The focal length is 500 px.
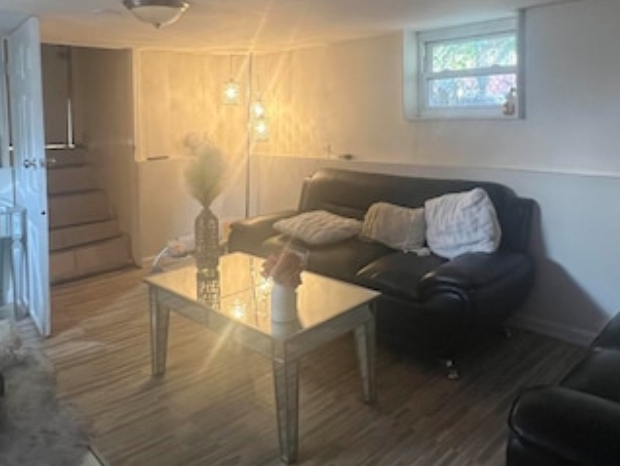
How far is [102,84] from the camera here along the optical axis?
5.07 m

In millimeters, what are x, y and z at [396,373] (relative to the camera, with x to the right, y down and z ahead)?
(486, 732, 2878)

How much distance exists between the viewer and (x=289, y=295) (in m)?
2.30

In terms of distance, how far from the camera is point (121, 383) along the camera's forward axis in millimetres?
2901

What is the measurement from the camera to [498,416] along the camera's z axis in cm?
248

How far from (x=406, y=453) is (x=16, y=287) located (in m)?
3.05

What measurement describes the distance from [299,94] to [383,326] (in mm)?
2628

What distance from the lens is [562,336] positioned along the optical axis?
127 inches

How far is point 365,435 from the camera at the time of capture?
238 cm

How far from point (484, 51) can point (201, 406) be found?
2942 millimetres

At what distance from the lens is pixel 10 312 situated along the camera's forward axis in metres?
3.89

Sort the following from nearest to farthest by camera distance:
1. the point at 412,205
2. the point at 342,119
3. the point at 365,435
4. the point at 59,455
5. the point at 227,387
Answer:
the point at 59,455, the point at 365,435, the point at 227,387, the point at 412,205, the point at 342,119

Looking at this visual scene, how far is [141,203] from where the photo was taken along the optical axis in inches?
195

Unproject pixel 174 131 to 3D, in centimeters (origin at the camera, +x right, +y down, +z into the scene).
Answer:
(-138, -108, 508)

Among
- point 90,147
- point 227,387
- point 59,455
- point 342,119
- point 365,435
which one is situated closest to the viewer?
point 59,455

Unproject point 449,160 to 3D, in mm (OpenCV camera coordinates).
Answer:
(1086, -582, 3749)

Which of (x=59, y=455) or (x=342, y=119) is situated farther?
(x=342, y=119)

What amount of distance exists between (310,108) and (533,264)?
2512 millimetres

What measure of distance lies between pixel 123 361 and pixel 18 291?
4.33 feet

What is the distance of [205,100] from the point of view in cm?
524

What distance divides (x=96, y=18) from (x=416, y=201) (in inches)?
101

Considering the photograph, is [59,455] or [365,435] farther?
[365,435]

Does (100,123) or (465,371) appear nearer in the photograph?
(465,371)
